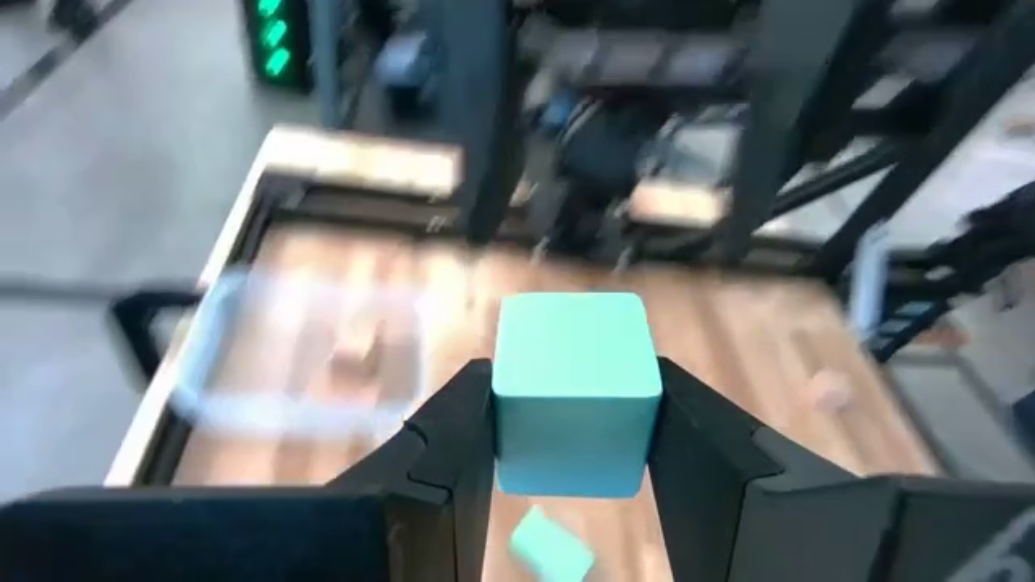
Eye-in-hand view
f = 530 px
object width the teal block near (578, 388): 3 cm
